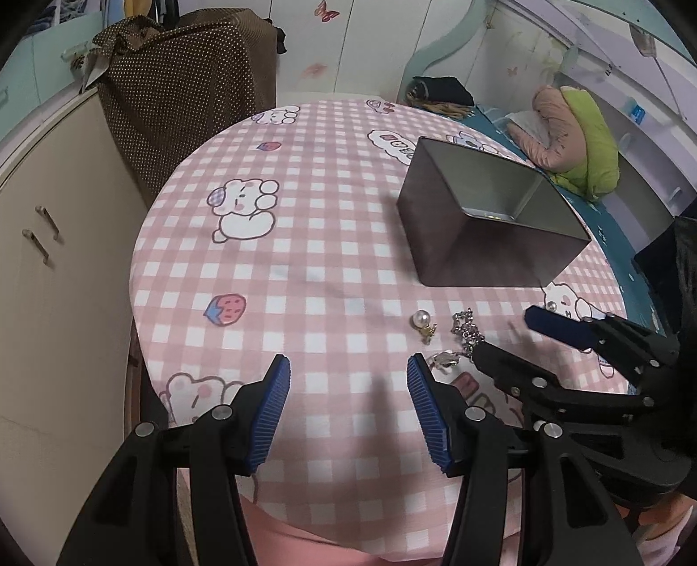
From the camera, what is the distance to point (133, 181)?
0.729 m

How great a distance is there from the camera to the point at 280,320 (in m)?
0.161

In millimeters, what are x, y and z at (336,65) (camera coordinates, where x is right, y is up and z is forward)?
(-67, 1187, 1161)

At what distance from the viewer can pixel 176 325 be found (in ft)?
0.480

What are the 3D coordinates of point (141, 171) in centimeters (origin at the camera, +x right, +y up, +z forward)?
(-72.4, 39.6, 70.9)

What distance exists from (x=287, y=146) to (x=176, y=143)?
674 mm

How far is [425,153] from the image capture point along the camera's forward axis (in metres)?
0.174

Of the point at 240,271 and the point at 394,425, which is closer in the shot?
the point at 394,425

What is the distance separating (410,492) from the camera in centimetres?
11.3

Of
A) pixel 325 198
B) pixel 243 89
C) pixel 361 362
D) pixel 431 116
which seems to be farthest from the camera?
pixel 243 89

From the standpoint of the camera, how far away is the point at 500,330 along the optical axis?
0.593 feet

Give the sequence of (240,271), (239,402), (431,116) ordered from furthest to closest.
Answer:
(431,116) → (240,271) → (239,402)

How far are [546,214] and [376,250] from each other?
0.177 metres

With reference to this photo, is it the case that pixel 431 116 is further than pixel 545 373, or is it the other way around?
pixel 431 116

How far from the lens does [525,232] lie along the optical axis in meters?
0.148

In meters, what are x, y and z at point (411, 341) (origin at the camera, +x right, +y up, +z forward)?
(0.039, -0.036, 0.166)

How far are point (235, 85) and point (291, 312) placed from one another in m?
0.739

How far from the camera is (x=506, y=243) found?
0.156 metres

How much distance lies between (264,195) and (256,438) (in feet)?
0.658

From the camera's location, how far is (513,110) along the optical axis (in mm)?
1440

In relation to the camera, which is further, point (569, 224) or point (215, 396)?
point (569, 224)

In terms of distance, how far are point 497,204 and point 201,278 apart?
0.911ft

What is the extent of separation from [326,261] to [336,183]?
9.4cm
